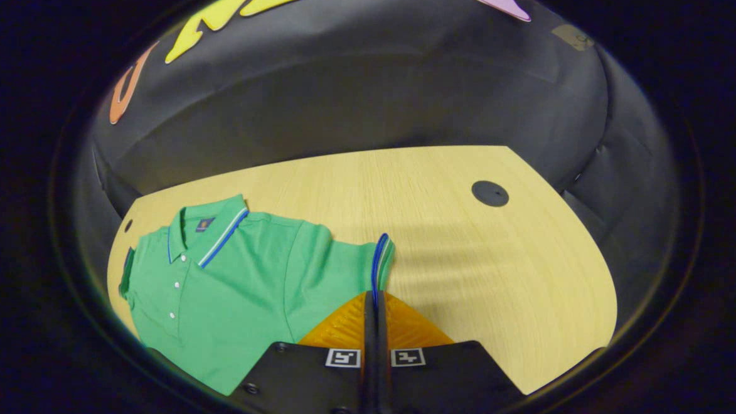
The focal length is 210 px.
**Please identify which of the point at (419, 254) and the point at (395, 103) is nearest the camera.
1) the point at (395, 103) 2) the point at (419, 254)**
2

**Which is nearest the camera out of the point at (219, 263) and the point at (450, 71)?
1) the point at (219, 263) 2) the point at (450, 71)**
1

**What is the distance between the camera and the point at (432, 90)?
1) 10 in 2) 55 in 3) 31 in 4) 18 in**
1

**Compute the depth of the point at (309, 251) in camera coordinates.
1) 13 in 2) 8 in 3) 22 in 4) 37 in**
2

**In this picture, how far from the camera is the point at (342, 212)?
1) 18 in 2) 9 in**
2

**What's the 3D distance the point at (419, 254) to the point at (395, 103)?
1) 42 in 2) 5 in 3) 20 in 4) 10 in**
4

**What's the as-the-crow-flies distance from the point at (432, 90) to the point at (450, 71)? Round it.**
2 in

